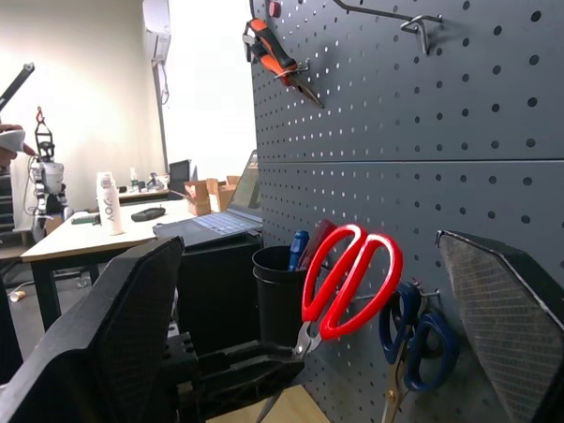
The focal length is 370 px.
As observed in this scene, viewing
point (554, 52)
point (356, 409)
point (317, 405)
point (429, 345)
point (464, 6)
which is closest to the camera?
point (554, 52)

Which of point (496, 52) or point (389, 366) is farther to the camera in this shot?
point (389, 366)

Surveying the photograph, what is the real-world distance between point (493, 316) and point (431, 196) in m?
0.233

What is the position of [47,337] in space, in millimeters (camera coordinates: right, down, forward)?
(-40, 22, 62)

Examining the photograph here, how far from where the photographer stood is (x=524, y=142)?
0.228 m

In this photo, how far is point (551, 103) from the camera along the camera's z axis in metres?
0.213

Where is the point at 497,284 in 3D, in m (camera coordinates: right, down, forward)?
(0.046, 0.016, 0.079)

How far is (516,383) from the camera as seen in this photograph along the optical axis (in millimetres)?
73

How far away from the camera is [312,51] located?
0.459 m

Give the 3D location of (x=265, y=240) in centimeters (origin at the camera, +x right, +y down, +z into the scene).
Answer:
(-3.2, 5.6, 70.5)

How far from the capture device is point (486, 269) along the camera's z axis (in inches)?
3.28

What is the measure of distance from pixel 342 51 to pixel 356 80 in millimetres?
43

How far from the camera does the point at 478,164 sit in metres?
0.257

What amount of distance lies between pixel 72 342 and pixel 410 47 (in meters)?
0.324

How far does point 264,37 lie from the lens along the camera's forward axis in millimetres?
482

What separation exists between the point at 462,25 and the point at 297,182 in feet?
1.055

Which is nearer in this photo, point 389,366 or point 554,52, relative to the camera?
point 554,52

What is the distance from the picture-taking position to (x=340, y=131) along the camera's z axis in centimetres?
41.9

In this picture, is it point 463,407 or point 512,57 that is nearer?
point 512,57

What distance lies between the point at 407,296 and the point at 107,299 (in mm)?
275

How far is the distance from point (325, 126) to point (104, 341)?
0.417 meters

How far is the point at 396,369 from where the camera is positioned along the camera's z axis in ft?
1.086

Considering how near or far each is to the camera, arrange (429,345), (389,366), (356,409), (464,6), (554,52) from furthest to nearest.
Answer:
1. (356,409)
2. (389,366)
3. (429,345)
4. (464,6)
5. (554,52)
